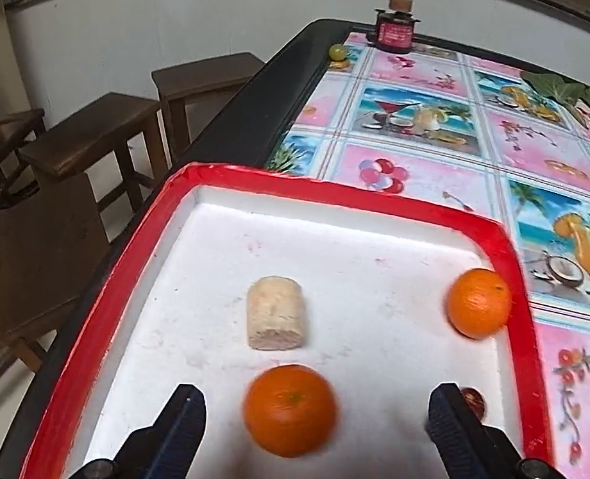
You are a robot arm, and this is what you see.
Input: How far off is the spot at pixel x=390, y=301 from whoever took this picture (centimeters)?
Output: Depth: 20.7 cm.
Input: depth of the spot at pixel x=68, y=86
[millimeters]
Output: Looks like 1521 mm.
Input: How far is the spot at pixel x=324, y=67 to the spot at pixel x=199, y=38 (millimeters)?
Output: Approximately 1087 mm.
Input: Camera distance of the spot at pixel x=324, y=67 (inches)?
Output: The spot at pixel x=324, y=67 sits about 18.7 in away.
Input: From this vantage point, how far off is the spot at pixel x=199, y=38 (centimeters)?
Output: Looks like 132.8 cm.
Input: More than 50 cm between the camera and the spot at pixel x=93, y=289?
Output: No.
